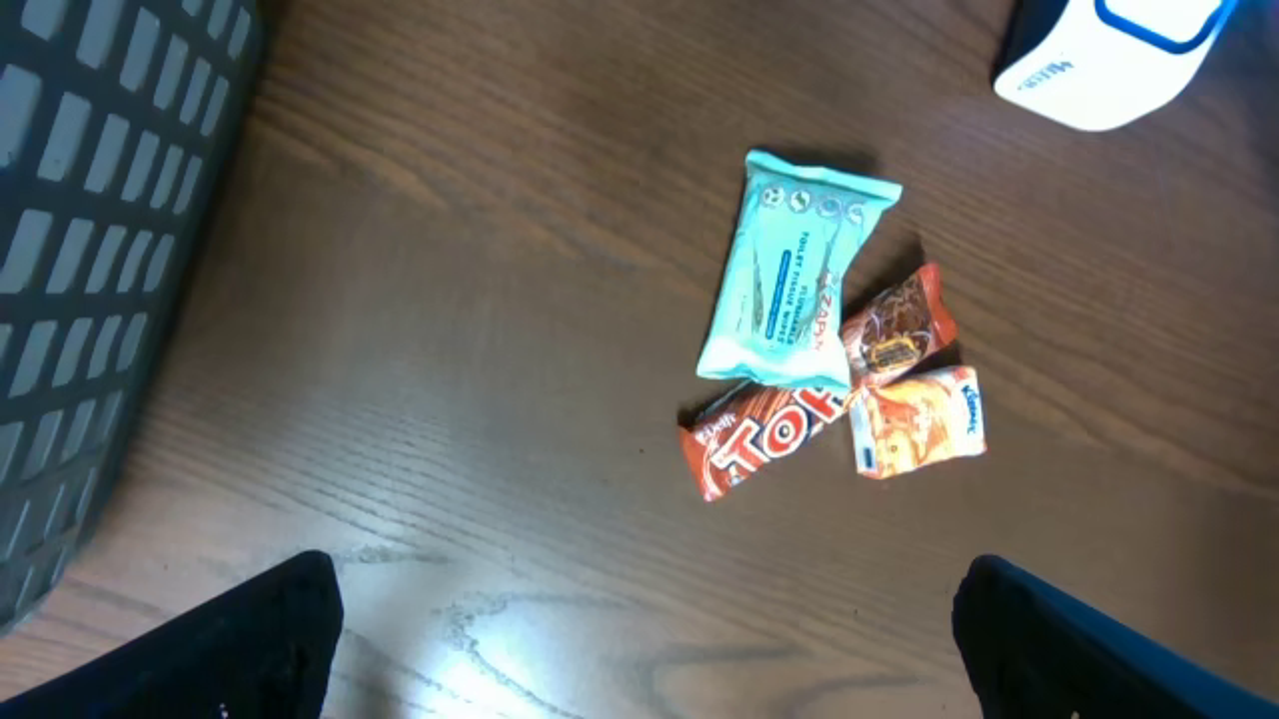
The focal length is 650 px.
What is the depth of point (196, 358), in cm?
33.2
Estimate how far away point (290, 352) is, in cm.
34.0
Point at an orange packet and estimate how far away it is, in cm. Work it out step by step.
Pixel: (916, 416)
Edge pixels: (854, 438), (980, 407)
Size in the image = √((980 - 854)² + (438 - 407)²) = 130 px
Real size ≈ 7.4 cm
Distance from the camera = focal length × real size / size in the image = 650 × 7.4 / 130 = 37.0 cm
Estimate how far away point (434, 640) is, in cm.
36.3
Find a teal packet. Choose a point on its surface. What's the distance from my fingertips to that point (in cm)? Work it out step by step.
Where the fingertips would meet: pixel (637, 590), depth ≈ 9.5 cm
Teal packet: pixel (814, 208), depth ≈ 34.5 cm
Forward = object depth - fingertip depth = 34.5 - 9.5 = 25.0 cm
Right of the fingertips ≈ 9.2 cm
Down from the fingertips ≈ -11.5 cm
Distance = √(forward² + right² + down²) = √(25.0² + 9.2² + (-11.5)²) = 29.0 cm
